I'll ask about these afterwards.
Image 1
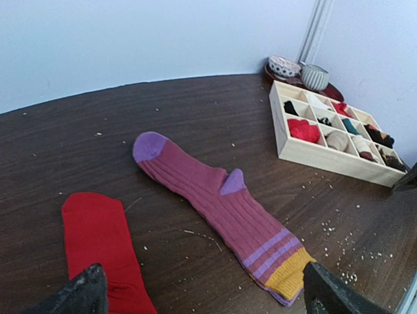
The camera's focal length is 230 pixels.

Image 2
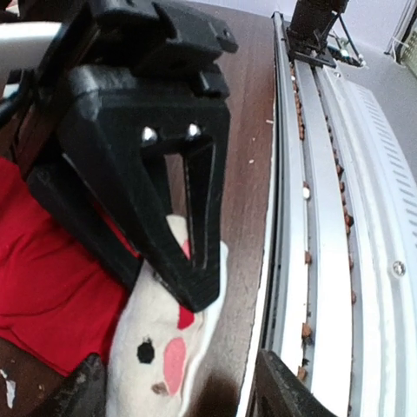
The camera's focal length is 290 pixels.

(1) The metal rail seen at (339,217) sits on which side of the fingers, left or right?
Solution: right
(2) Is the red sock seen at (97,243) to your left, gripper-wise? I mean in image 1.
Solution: Yes
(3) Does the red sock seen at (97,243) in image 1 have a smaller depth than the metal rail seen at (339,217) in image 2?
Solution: No
